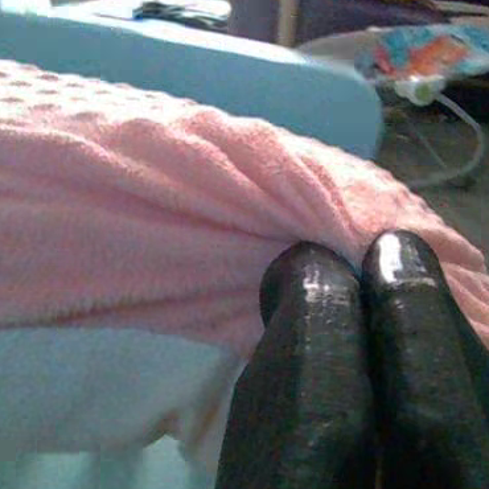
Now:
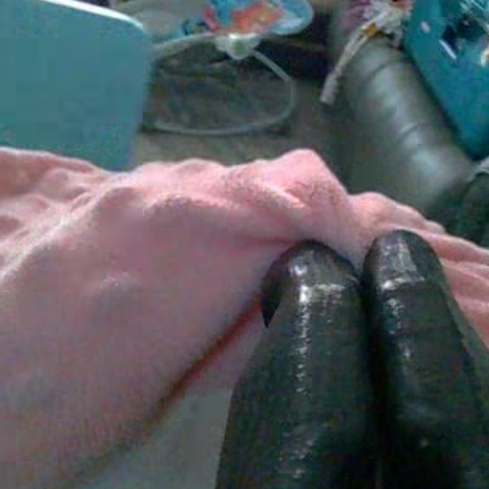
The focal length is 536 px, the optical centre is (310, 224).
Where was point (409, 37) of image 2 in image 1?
out of view
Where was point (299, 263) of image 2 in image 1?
moved
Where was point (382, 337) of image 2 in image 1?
on the gripper
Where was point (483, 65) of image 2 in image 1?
out of view
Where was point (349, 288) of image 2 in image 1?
on the gripper
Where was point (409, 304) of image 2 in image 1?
on the gripper
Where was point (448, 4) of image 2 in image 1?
out of view
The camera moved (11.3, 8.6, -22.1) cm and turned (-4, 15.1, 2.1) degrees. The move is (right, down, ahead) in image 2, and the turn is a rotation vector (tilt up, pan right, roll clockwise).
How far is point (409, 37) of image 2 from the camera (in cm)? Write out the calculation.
Match in image 1: out of view, so can't triangulate
Estimated depth ≈ 127.4 cm
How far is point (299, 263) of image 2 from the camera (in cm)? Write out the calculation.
Match in image 1: it moved, so can't triangulate
Estimated depth ≈ 8.6 cm
